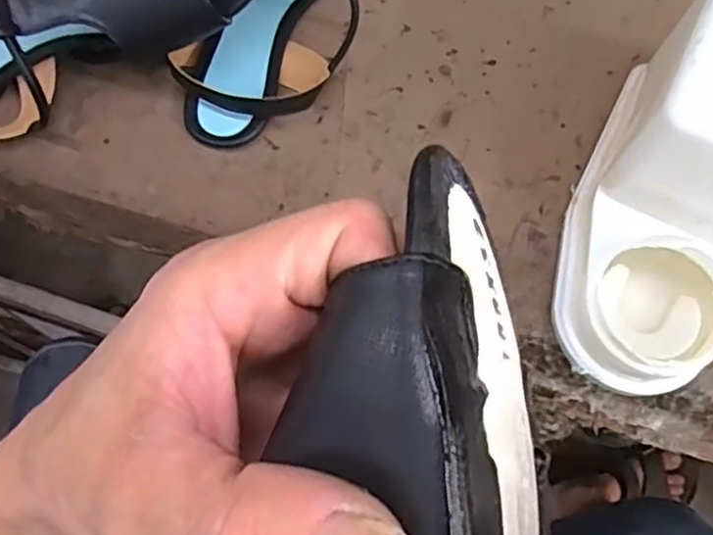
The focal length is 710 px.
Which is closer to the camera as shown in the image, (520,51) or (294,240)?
(294,240)

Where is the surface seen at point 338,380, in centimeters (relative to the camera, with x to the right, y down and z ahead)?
(-0.4, 2.2, 14.0)

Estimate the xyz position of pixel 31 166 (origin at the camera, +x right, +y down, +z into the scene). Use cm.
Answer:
(-20.3, -6.4, 42.7)

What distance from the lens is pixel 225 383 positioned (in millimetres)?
152

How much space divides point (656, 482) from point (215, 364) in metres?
0.981

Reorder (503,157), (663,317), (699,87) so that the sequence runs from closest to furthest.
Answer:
(699,87)
(663,317)
(503,157)

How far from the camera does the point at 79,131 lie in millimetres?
433

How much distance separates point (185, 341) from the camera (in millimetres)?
149

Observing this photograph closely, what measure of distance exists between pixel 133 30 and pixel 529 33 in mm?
257

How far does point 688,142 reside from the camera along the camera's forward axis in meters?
0.328

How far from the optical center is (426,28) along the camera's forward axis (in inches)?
18.56

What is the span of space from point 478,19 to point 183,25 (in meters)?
0.200

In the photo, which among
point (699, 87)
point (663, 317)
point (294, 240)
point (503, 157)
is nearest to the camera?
point (294, 240)

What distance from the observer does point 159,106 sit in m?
0.438

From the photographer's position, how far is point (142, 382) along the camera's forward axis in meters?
0.149

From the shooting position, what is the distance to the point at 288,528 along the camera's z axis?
0.122 meters

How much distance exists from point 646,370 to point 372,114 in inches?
8.56

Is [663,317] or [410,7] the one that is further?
[410,7]

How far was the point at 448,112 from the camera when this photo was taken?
17.74 inches

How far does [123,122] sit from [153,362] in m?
0.323

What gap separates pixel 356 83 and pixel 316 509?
1.200 feet

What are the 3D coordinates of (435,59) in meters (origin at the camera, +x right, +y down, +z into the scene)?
(0.051, -0.137, 0.463)

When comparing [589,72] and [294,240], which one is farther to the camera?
[589,72]
